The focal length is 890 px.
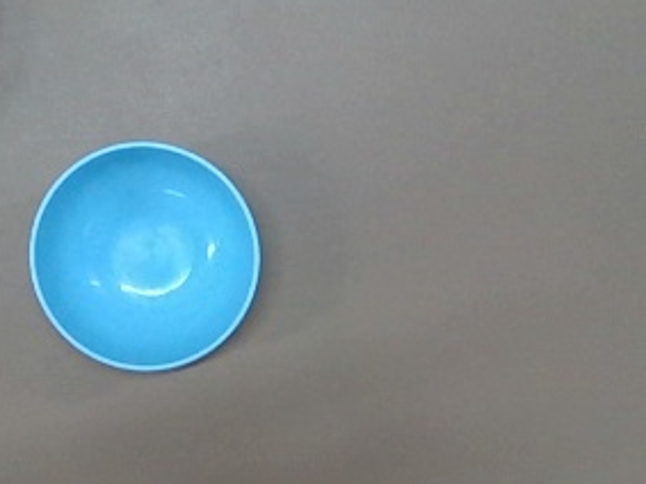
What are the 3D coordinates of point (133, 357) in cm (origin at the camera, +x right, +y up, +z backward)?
(-11.6, -7.1, -53.0)

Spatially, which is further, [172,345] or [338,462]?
[338,462]

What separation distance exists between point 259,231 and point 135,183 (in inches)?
3.41

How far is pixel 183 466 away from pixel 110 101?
0.797ft

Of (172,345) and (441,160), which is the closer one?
(172,345)

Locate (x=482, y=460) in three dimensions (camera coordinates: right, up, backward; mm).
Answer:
(108, -149, -602)

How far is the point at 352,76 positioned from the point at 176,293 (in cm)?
17.8

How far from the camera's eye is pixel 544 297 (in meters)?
0.602

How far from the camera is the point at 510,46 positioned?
0.591 meters

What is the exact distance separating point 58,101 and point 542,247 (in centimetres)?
32.8

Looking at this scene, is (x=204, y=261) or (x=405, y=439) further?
(x=405, y=439)

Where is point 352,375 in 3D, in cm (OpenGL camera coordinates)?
(1.9, -9.0, -58.8)

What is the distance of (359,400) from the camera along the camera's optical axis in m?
0.589

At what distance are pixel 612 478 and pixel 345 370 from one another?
0.202 m

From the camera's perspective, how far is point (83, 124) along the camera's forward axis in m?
0.559

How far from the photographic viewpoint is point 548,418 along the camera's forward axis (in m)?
0.607

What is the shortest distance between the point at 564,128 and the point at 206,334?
26.9 centimetres

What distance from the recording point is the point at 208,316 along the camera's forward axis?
1.781 ft

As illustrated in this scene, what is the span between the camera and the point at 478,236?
594 mm

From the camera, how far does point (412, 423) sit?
0.595 m

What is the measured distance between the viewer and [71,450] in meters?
0.566
